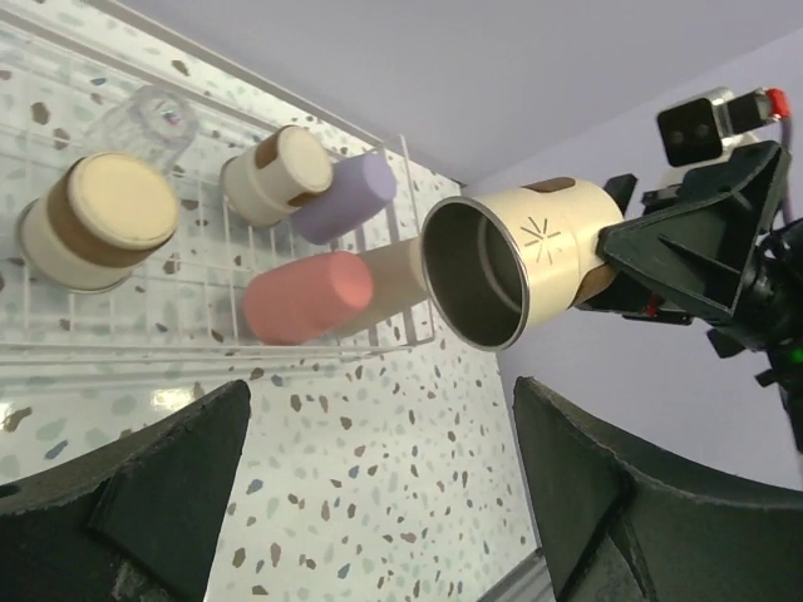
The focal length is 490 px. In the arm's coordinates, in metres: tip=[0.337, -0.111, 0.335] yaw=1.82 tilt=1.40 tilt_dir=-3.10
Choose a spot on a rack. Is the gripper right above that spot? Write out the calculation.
Rack: pixel (173, 312)
Spot straight below the gripper: (32, 474)
Offset right in the picture ≈ 0.068 m
Offset up in the picture ≈ 0.148 m
Picture right, in the arm's axes = (cos(yaw), sin(yaw)) = (cos(1.82), sin(1.82)) = (-0.247, 0.969)
Picture up, in the arm's axes = (-sin(yaw), cos(yaw)) = (-0.969, -0.247)
Move = offset right × picture right + offset up × picture up = 0.068 × (-0.247, 0.969) + 0.148 × (-0.969, -0.247) = (-0.160, 0.029) m
Target = tip + move = (0.337, -0.111) + (-0.160, 0.029) = (0.177, -0.082) m
Length of the move = √((-0.160)² + 0.029²) = 0.163 m
Lined up (within 0.02 m)? 0.163 ≥ 0.02, so no
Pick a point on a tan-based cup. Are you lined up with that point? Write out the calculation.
Tan-based cup: pixel (84, 235)
Spot straight below the gripper: (32, 474)
Offset right in the picture ≈ -0.043 m (measured parallel to the ground, though from here the point appears right of the landing spot)
Offset up in the picture ≈ 0.124 m
Picture right, in the arm's axes = (cos(yaw), sin(yaw)) = (cos(1.82), sin(1.82)) = (-0.247, 0.969)
Picture up, in the arm's axes = (-sin(yaw), cos(yaw)) = (-0.969, -0.247)
Move = offset right × picture right + offset up × picture up = -0.043 × (-0.247, 0.969) + 0.124 × (-0.969, -0.247) = (-0.110, -0.072) m
Target = tip + move = (0.337, -0.111) + (-0.110, -0.072) = (0.227, -0.183) m
Length of the move = √((-0.110)² + (-0.072)²) = 0.131 m
Lined up (within 0.02 m)? 0.131 ≥ 0.02, so no
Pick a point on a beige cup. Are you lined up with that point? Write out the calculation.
Beige cup: pixel (282, 172)
Spot straight below the gripper: (32, 474)
Offset right in the picture ≈ 0.082 m
Offset up in the picture ≈ 0.253 m
Picture right, in the arm's axes = (cos(yaw), sin(yaw)) = (cos(1.82), sin(1.82)) = (-0.247, 0.969)
Picture up, in the arm's axes = (-sin(yaw), cos(yaw)) = (-0.969, -0.247)
Move = offset right × picture right + offset up × picture up = 0.082 × (-0.247, 0.969) + 0.253 × (-0.969, -0.247) = (-0.265, 0.017) m
Target = tip + move = (0.337, -0.111) + (-0.265, 0.017) = (0.072, -0.094) m
Length of the move = √((-0.265)² + 0.017²) = 0.266 m
Lined up (within 0.02 m)? 0.266 ≥ 0.02, so no
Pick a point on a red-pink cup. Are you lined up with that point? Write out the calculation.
Red-pink cup: pixel (310, 295)
Spot straight below the gripper: (32, 474)
Offset right in the picture ≈ 0.125 m
Offset up in the picture ≈ 0.148 m
Picture right, in the arm's axes = (cos(yaw), sin(yaw)) = (cos(1.82), sin(1.82)) = (-0.247, 0.969)
Picture up, in the arm's axes = (-sin(yaw), cos(yaw)) = (-0.969, -0.247)
Move = offset right × picture right + offset up × picture up = 0.125 × (-0.247, 0.969) + 0.148 × (-0.969, -0.247) = (-0.174, 0.085) m
Target = tip + move = (0.337, -0.111) + (-0.174, 0.085) = (0.163, -0.026) m
Length of the move = √((-0.174)² + 0.085²) = 0.194 m
Lined up (within 0.02 m)? 0.194 ≥ 0.02, so no
